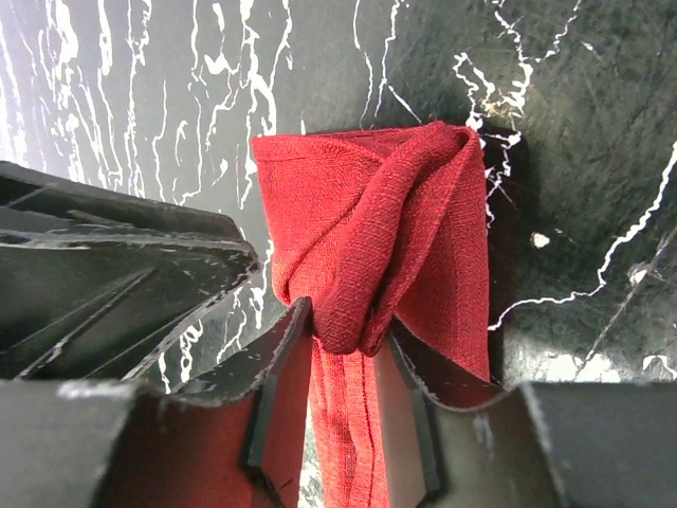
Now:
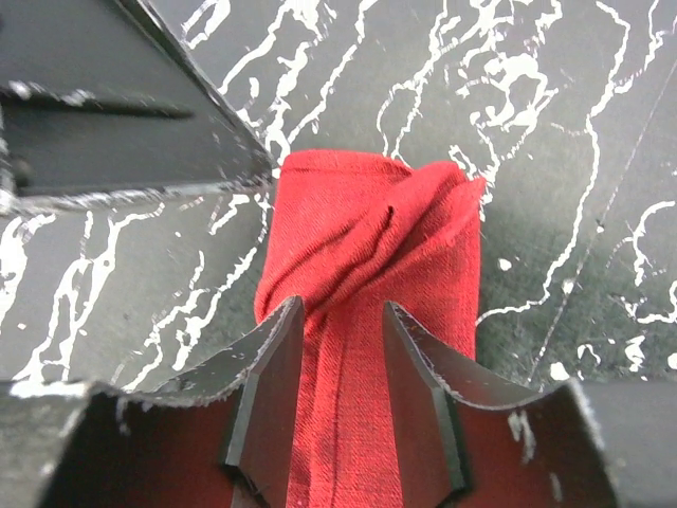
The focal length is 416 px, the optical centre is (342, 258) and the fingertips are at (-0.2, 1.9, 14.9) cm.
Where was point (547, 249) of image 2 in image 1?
[606, 216]
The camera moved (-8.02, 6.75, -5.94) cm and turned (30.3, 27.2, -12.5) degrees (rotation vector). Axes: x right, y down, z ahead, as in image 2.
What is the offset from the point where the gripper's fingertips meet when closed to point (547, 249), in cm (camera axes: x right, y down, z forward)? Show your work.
Same point in image 1: (606, 216)
Lens distortion: small
Without the rotation = (606, 216) rotated by (-30.3, -27.2, 12.5) degrees = (371, 475)
Parallax in y = 475 - 249 = 226 px
Pixels from centre = 475 - 258 = 217 px
Depth = (focal length · move down - pixels from centre · move ahead) / parallax = (416 · 6.75 - 217 · (-5.94)) / 226 = (2808 - (-1288.98)) / 226 = 4096.98 / 226 = 18.1 cm
Right of the camera = (x - centre x) · depth / focal length = (547 - 342) · 18.1 / 416 = 8.9 cm
Down from the camera = (y - centre y) · depth / focal length = (249 - 258) · 18.1 / 416 = -0.4 cm
Offset = (right, down, depth) - fingertips = (8.9, -0.4, 18.1) - (-0.2, 1.9, 14.9) = (9.1, -2.3, 3.2) cm
Between the fingers? no
